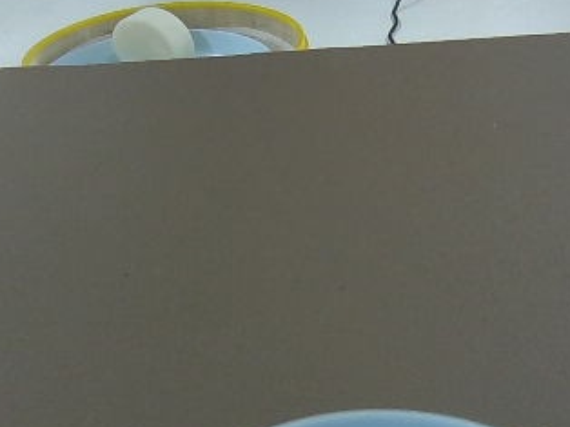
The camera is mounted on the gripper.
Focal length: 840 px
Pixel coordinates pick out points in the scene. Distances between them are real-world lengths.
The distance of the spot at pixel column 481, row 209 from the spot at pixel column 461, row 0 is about 58.7 cm.
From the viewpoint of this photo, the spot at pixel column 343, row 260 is 32.3 cm away.
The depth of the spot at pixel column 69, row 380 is 27.5 cm.
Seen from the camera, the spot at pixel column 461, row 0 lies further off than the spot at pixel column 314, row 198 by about 51.8 cm.
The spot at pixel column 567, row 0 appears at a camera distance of 85.7 cm.
